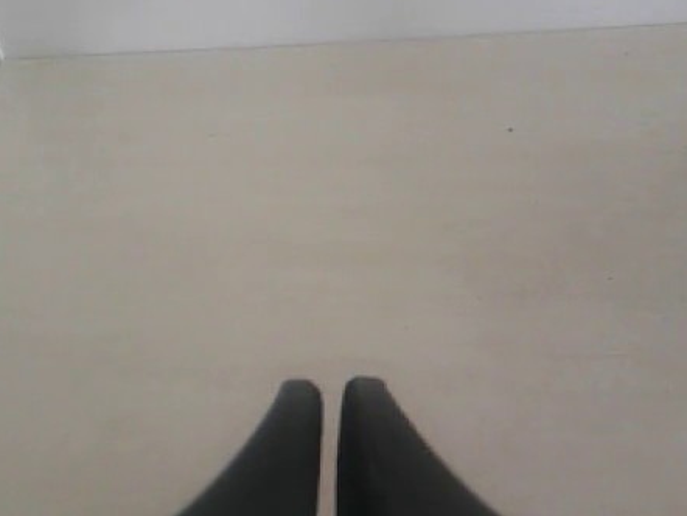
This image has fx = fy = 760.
point [240, 299] depth estimate - 0.400 m
point [644, 264] camera depth - 0.378 m
closer one (point [191, 258], point [104, 406]) - point [104, 406]
d(point [240, 299], point [104, 406]) - 0.087 m
closer: point [199, 299] or point [252, 22] - point [199, 299]
point [126, 502] range from camera - 0.307 m
point [126, 502] / point [644, 264] distance - 0.262 m
